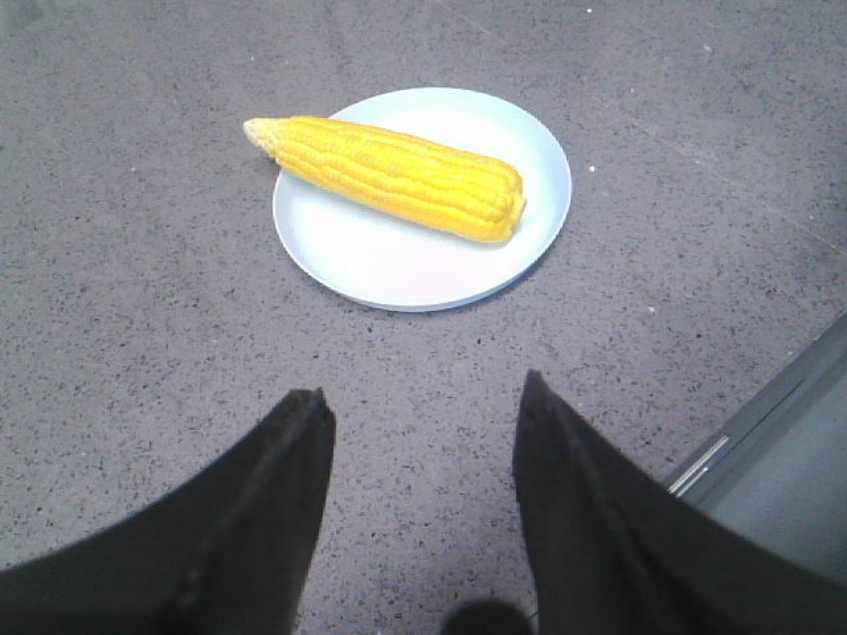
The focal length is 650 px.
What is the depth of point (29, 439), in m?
0.341
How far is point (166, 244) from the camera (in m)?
0.414
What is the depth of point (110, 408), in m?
0.348
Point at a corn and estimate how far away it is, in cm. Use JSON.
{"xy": [425, 181], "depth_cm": 36.0}
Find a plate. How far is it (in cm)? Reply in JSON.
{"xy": [377, 258], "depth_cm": 38.5}
